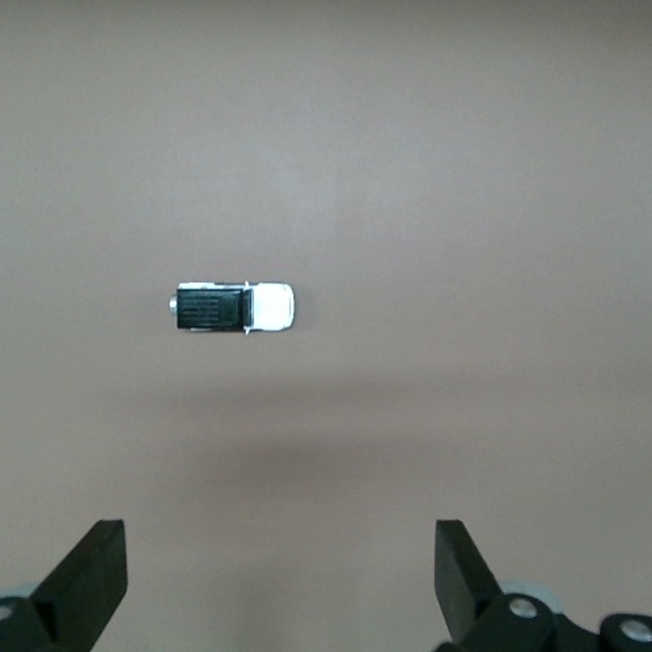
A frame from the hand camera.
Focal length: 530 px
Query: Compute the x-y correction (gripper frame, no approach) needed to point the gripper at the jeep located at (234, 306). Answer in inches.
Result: left by 3.0 and up by 2.1
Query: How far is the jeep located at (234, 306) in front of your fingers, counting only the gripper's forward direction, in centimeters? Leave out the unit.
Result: 40.3
